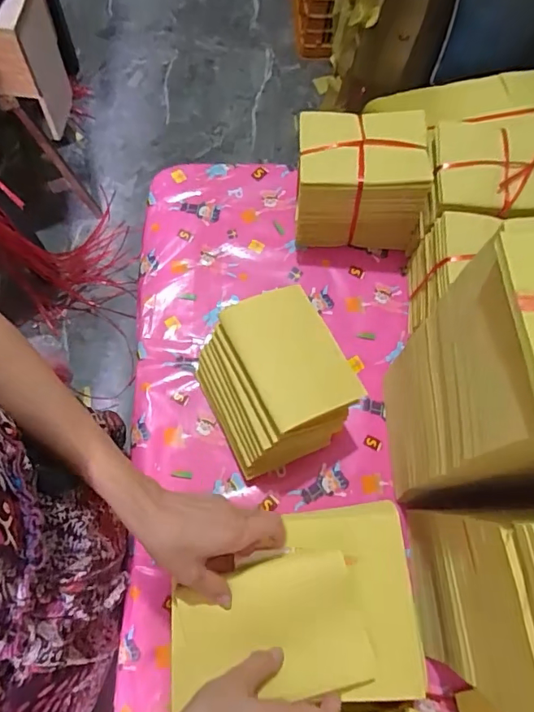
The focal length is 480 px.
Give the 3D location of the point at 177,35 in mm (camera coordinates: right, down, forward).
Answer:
(-338, -1203, 1830)

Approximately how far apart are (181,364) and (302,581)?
1.050ft

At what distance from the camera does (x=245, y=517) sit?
0.42 m

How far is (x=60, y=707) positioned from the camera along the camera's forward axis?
452mm

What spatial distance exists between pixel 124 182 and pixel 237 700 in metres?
1.58

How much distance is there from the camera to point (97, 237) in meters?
1.53

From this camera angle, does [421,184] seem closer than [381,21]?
Yes

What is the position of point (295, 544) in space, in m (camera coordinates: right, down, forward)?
(0.029, 0.193, 0.492)

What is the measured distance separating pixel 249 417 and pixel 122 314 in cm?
104.0

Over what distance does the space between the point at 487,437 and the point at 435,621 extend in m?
0.30

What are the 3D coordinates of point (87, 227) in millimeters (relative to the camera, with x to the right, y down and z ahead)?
(-575, -408, 1525)

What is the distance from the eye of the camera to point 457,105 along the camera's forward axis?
3.326ft

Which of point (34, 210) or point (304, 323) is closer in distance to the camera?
point (304, 323)

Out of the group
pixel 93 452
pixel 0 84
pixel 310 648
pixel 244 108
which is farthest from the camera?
pixel 244 108

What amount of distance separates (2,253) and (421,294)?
3.595ft

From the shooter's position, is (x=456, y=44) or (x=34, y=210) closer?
(x=456, y=44)

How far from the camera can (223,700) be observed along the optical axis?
1.196ft

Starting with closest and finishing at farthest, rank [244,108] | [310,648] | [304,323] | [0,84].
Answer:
1. [310,648]
2. [304,323]
3. [0,84]
4. [244,108]

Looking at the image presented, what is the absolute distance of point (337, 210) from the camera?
64.2 centimetres

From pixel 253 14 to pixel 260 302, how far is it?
1.82 meters

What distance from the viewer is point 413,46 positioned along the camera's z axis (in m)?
1.29

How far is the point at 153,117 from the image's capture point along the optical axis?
1720 mm

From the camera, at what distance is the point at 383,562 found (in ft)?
1.56
